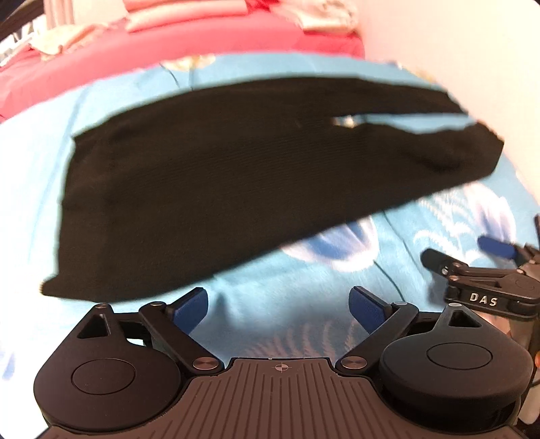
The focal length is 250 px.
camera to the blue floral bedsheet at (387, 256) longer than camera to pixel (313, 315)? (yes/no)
yes

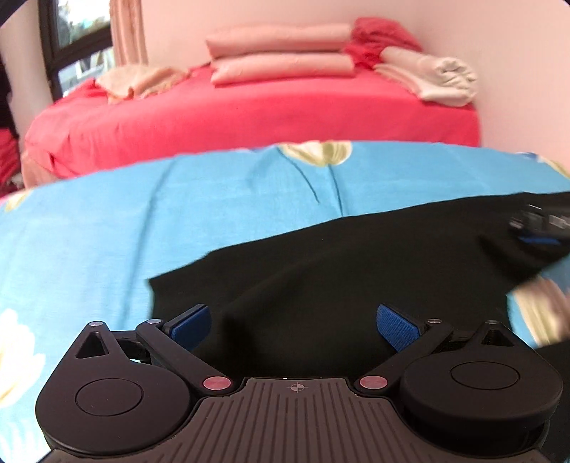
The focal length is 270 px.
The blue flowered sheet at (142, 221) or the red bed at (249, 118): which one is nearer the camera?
the blue flowered sheet

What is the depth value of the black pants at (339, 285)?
0.185 meters

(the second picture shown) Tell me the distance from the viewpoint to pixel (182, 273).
0.205 meters

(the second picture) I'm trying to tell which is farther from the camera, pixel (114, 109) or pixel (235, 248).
pixel (114, 109)

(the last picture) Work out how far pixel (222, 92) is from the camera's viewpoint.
0.680 meters

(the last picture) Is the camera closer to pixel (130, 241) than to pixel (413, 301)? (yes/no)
no

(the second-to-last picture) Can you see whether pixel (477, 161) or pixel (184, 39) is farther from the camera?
pixel (184, 39)

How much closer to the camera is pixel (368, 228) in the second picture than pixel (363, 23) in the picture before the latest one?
0.576 meters

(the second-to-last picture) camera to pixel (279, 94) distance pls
0.310 meters

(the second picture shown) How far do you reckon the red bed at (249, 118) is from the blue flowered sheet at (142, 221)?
0.542 meters

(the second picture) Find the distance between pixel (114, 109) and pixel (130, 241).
0.768 meters

